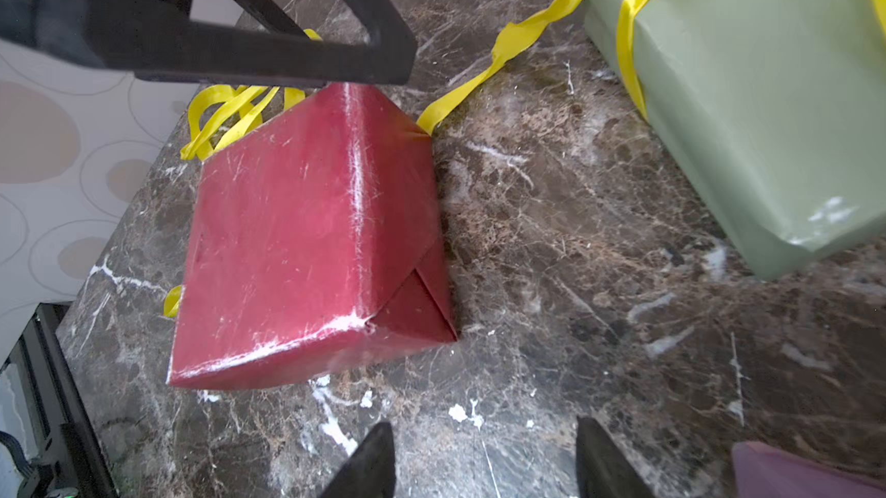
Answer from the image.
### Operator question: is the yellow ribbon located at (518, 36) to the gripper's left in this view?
no

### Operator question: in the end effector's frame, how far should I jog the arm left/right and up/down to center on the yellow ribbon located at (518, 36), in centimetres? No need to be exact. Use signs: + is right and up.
[2, 10]

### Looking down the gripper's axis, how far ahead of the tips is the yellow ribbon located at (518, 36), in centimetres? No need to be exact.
20

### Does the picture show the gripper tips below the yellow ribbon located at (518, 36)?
yes

